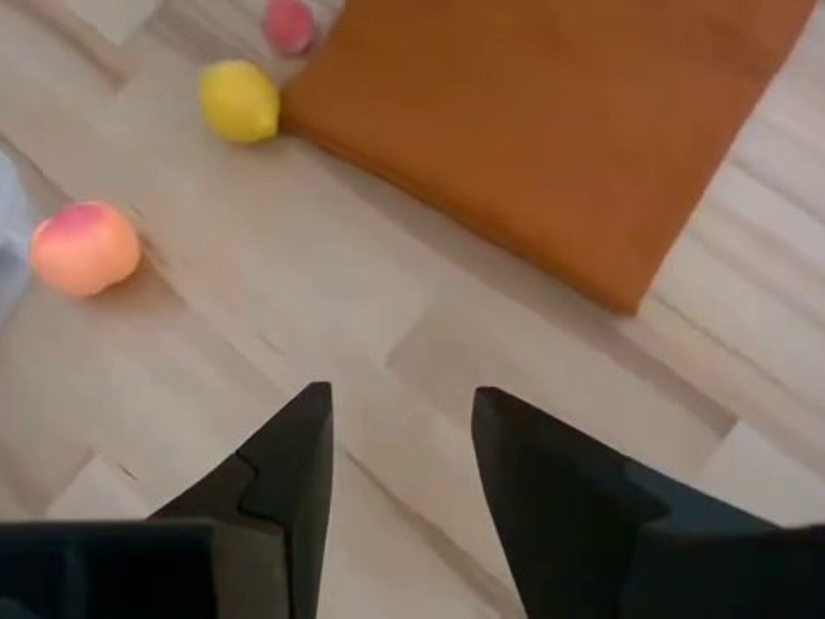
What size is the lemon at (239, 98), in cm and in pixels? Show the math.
Physical size ≈ 4.5 cm
Edges: (239, 61), (239, 141)
Size in the image = 141 - 61 = 80 px
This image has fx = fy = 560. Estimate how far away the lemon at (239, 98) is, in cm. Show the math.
Distance = focal length * physical size / size in the image = 560 * 4.5 / 80 = 31.5 cm
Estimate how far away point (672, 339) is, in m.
0.292
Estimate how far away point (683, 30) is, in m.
0.320
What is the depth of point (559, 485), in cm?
7.4
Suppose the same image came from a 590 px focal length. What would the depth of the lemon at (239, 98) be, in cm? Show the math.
Distance = focal length * physical size / size in the image = 590 * 4.5 / 80 = 33.2 cm
